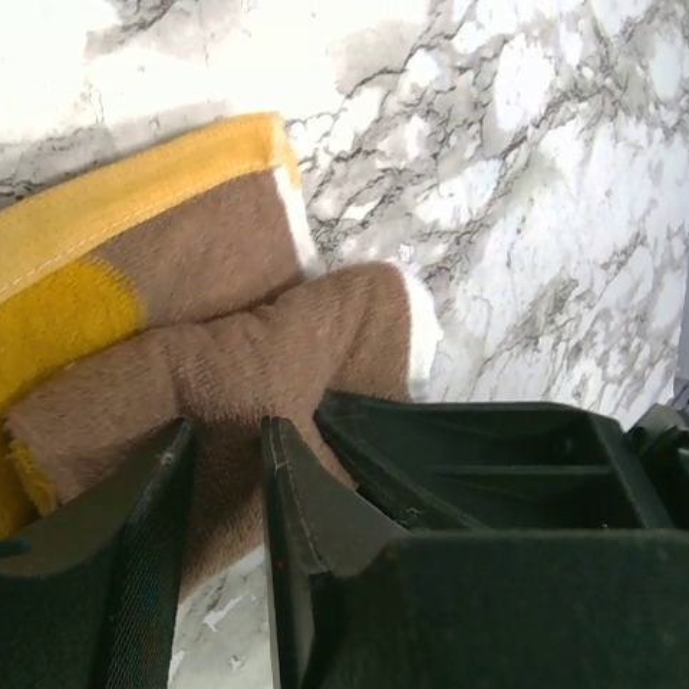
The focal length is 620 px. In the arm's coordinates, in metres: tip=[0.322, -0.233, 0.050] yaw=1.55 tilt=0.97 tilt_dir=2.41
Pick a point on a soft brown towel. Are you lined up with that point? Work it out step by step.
Soft brown towel: at (227, 372)
Spot straight below the gripper: (218, 426)
Offset right in the image: about 0.005 m
Offset up in the image: about 0.012 m
Image right, in the arm's axes = (cos(yaw), sin(yaw)) = (cos(1.55), sin(1.55)) = (0.021, 1.000)
Image up, in the arm's axes = (-sin(yaw), cos(yaw)) = (-1.000, 0.021)
Move = offset right * image right + offset up * image up = 0.005 * (0.021, 1.000) + 0.012 * (-1.000, 0.021) = (-0.012, 0.005) m
Target = tip + move = (0.322, -0.233) + (-0.012, 0.005) = (0.310, -0.228) m
Length of the move = sqrt((-0.012)^2 + 0.005^2) = 0.013 m
Lined up (within 0.02 m)? 0.013 < 0.02, so yes
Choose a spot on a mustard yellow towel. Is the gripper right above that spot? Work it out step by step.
Mustard yellow towel: at (164, 240)
Spot straight below the gripper: (218, 426)
Offset right in the image: about 0.001 m
Offset up in the image: about 0.044 m
Image right, in the arm's axes = (cos(yaw), sin(yaw)) = (cos(1.55), sin(1.55)) = (0.021, 1.000)
Image up, in the arm's axes = (-sin(yaw), cos(yaw)) = (-1.000, 0.021)
Move = offset right * image right + offset up * image up = 0.001 * (0.021, 1.000) + 0.044 * (-1.000, 0.021) = (-0.044, 0.002) m
Target = tip + move = (0.322, -0.233) + (-0.044, 0.002) = (0.278, -0.231) m
Length of the move = sqrt((-0.044)^2 + 0.002^2) = 0.044 m
Lined up (within 0.02 m)? 0.044 >= 0.02, so no
